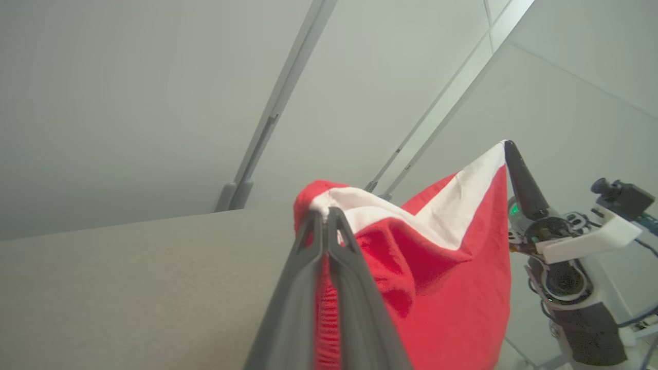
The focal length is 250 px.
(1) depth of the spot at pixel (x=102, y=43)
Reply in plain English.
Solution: The depth of the spot at pixel (x=102, y=43) is 386 millimetres.
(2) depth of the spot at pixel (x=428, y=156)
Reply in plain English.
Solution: The depth of the spot at pixel (x=428, y=156) is 1246 millimetres.
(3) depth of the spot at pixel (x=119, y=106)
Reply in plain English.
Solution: The depth of the spot at pixel (x=119, y=106) is 459 millimetres.
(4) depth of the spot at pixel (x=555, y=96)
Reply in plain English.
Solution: The depth of the spot at pixel (x=555, y=96) is 924 millimetres.
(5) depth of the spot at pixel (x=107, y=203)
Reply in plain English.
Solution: The depth of the spot at pixel (x=107, y=203) is 554 millimetres.
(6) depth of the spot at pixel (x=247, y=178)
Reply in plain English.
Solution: The depth of the spot at pixel (x=247, y=178) is 811 millimetres.
